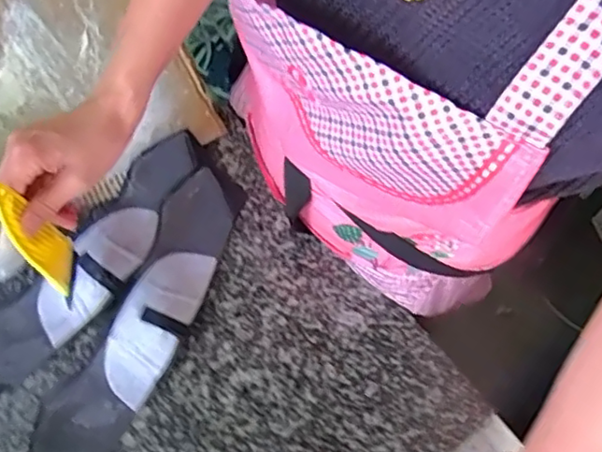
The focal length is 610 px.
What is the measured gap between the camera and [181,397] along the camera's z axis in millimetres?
557

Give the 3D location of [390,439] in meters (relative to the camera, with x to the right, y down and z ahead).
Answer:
(0.082, 0.196, 0.558)

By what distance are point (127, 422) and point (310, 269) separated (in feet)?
0.740

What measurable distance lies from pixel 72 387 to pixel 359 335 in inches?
10.80

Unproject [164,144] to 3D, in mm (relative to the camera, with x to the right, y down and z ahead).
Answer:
(-140, -83, 611)

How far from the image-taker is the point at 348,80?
296 millimetres

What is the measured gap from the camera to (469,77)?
269 mm

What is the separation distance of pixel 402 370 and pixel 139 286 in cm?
26.0

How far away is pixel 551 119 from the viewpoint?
10.05 inches

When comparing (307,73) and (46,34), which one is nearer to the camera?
(307,73)

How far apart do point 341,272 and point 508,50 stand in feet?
1.207

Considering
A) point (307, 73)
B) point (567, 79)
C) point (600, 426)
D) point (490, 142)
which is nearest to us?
point (567, 79)

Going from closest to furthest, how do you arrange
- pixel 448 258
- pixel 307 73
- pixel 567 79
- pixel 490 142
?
pixel 567 79
pixel 490 142
pixel 307 73
pixel 448 258

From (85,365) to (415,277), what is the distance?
12.49 inches

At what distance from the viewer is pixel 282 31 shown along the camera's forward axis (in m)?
0.301

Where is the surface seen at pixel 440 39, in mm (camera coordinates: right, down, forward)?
(61, -82, 272)

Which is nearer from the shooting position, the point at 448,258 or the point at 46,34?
the point at 448,258

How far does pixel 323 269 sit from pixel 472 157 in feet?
1.062

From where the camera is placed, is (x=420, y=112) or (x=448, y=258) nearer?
(x=420, y=112)

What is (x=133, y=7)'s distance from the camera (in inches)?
18.72

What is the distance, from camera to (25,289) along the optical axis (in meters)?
0.571

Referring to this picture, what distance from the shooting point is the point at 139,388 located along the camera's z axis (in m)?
0.546

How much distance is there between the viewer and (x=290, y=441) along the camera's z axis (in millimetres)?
554
